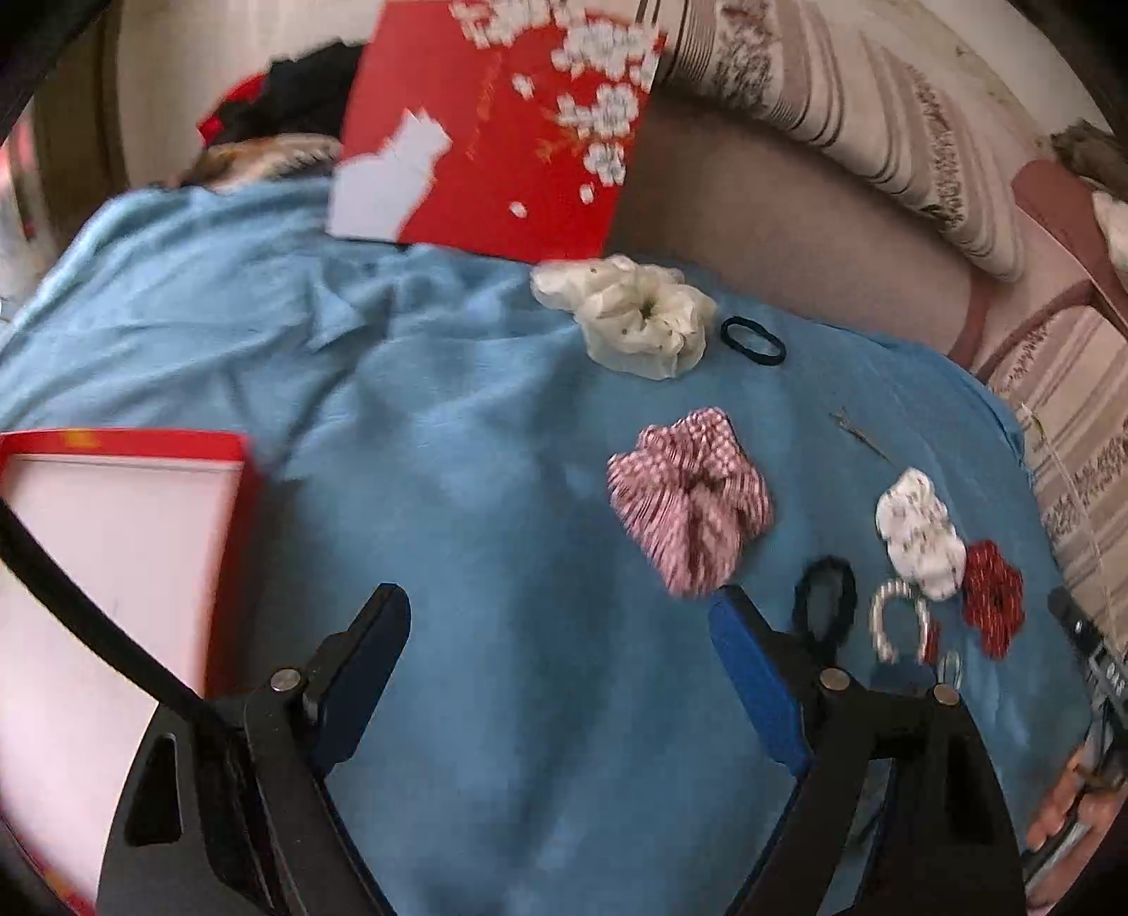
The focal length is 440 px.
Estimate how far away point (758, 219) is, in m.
0.358
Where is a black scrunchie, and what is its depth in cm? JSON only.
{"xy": [825, 607], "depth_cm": 18.6}
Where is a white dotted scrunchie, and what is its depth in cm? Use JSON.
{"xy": [917, 533], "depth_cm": 20.4}
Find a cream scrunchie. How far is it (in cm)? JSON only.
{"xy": [635, 318], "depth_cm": 25.4}
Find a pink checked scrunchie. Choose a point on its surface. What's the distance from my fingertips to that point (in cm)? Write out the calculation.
Where the fingertips would meet: at (559, 585), depth ≈ 13.1 cm
Pink checked scrunchie: at (688, 497), depth ≈ 17.7 cm
Ahead = object depth - fingertip depth = 17.7 - 13.1 = 4.6 cm
Right of the fingertips ≈ 5.4 cm
Down from the fingertips ≈ -2.4 cm
Distance = sqrt(ahead^2 + right^2 + down^2) = sqrt(4.6^2 + 5.4^2 + (-2.4)^2) = 7.5 cm
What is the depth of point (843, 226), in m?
0.346
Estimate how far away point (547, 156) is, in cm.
26.3
